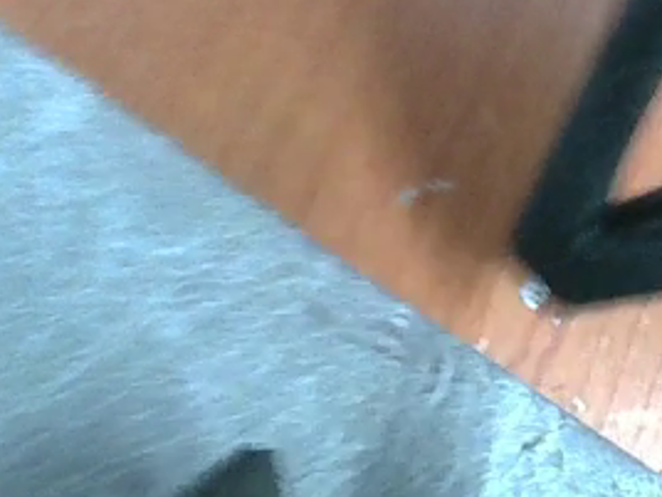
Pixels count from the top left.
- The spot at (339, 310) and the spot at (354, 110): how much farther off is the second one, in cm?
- 4.3 cm
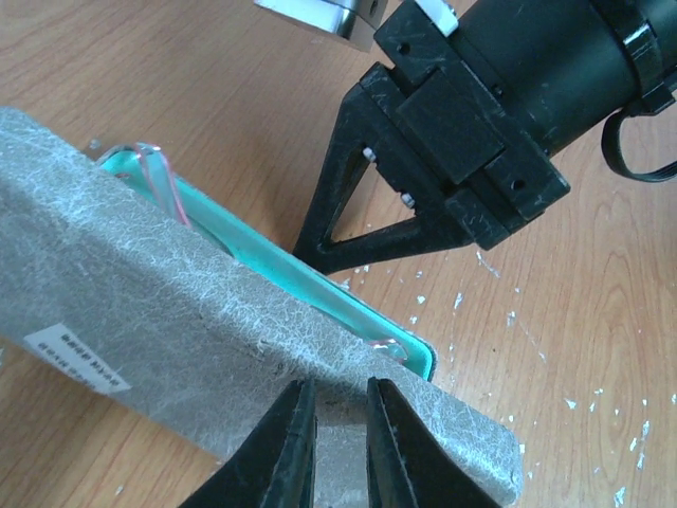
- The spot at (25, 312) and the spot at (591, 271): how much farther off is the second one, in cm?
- 17.4 cm
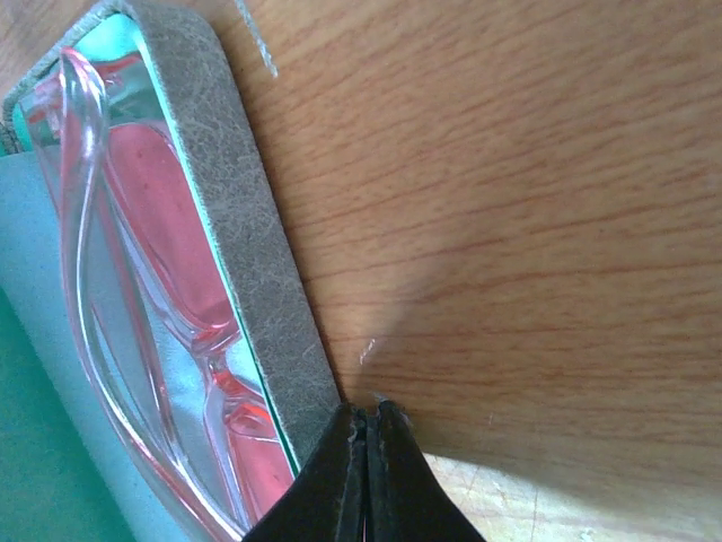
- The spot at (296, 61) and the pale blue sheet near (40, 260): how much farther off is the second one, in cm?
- 8.6 cm
